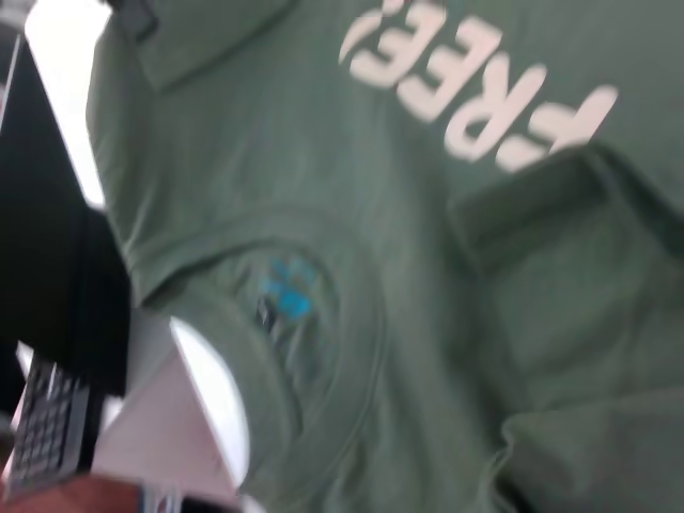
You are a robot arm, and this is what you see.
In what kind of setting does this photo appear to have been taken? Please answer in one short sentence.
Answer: It appears to be an indoor workspace with computer equipment nearby.
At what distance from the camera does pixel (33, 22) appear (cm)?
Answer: 76.6 cm
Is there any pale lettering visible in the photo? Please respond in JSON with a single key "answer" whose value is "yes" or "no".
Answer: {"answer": "yes"}
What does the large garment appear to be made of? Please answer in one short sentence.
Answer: The garment appears to be made of soft knitted fabric.
